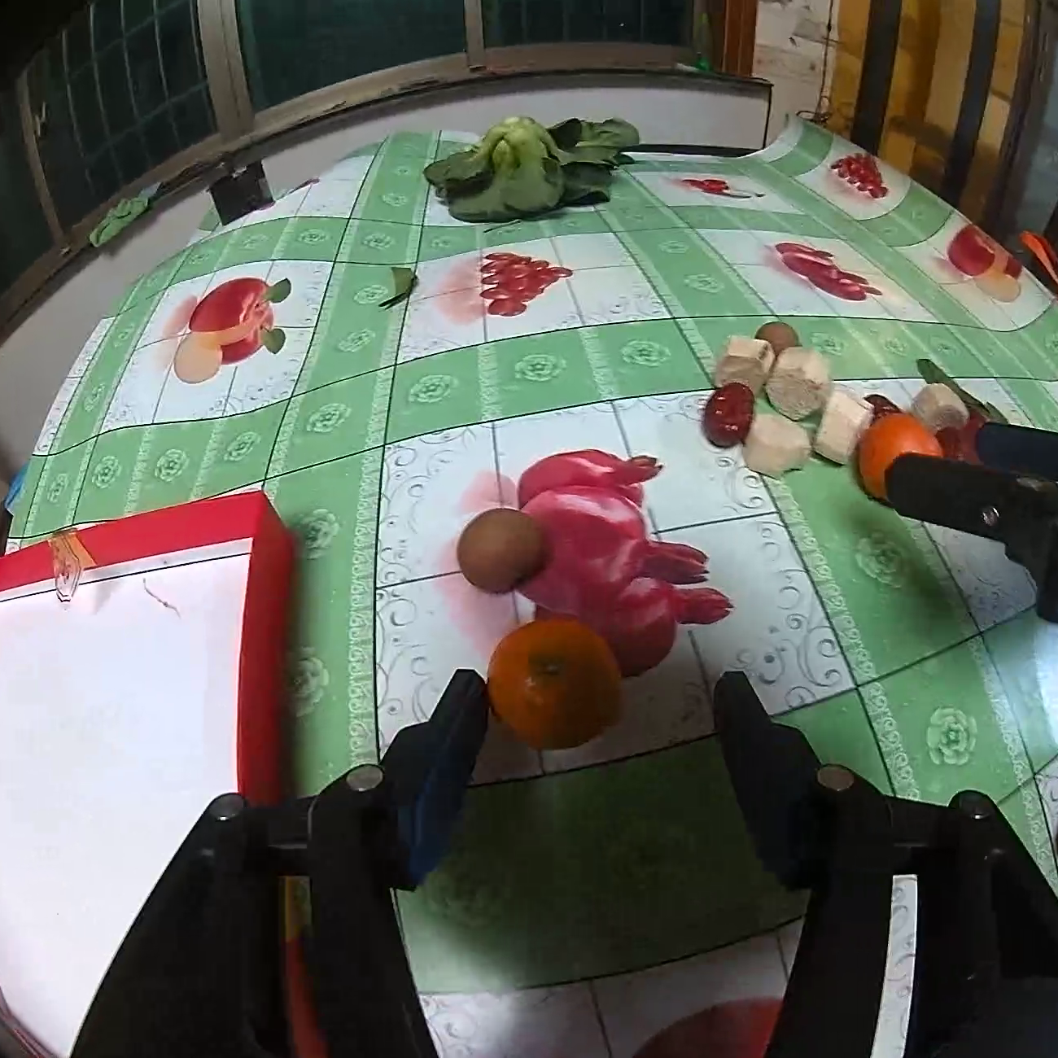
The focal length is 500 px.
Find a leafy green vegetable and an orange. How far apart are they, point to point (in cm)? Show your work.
Leafy green vegetable: at (526, 170), depth: about 30.6 cm
Orange: at (554, 674), depth: about 10.6 cm
Gap across the image: about 32.6 cm
Depth gap = 30.6 - 10.6 = 20.0 cm
Straight-line distance = sqrt(gap across the image^2 + depth gap^2) = sqrt(32.6^2 + 20.0^2) = 38.2 cm
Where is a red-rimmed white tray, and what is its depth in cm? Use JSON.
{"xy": [169, 608], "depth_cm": 13.4}
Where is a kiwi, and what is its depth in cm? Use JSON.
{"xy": [780, 336], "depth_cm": 19.5}
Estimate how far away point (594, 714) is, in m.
0.108
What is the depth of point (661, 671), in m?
0.135
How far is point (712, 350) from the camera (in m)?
0.216
